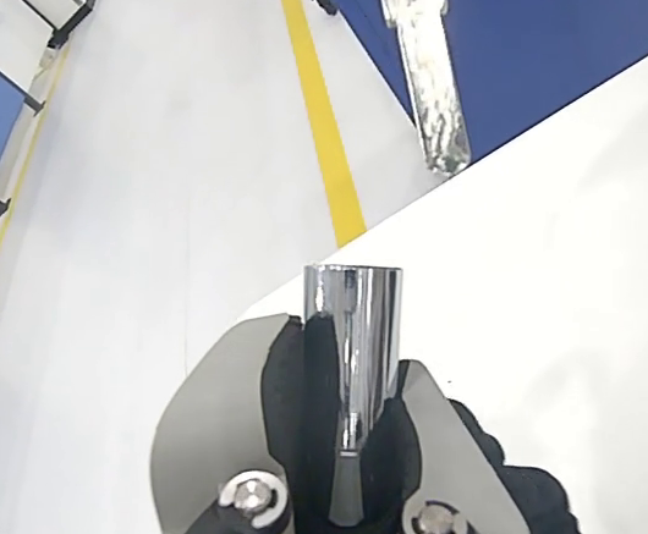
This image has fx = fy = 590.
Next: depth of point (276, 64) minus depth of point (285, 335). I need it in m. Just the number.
2.53
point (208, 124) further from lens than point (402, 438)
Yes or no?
yes
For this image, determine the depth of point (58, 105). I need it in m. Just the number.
4.77
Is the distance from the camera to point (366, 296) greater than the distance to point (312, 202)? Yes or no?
no
